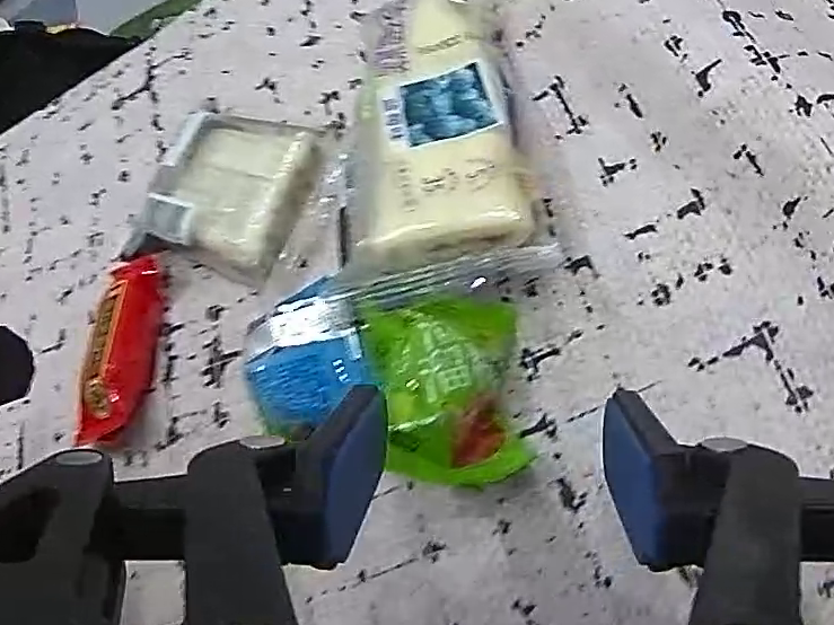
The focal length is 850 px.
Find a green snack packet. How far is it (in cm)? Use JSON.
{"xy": [437, 354], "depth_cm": 20.2}
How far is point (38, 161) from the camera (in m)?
0.37
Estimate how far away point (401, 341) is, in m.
0.21
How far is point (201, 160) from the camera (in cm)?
28.7
